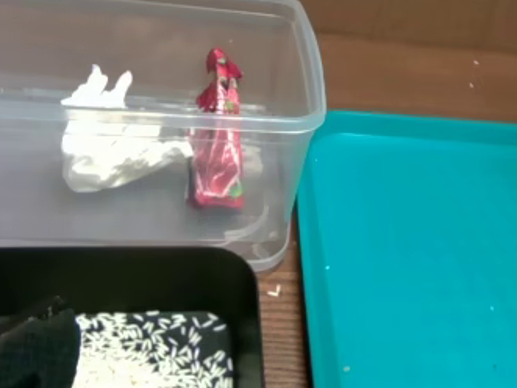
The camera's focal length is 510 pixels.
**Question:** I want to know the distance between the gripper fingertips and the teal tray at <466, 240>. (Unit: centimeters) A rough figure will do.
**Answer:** Close to 28 centimeters.

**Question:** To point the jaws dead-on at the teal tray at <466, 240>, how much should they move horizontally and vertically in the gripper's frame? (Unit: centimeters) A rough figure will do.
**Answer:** Move 10 centimeters to the right and 14 centimeters down.

